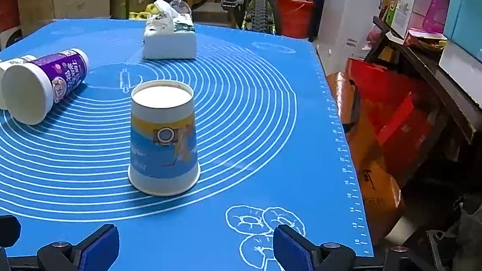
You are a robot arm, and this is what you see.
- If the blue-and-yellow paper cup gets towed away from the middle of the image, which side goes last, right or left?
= right
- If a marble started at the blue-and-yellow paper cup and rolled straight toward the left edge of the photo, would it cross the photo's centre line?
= no
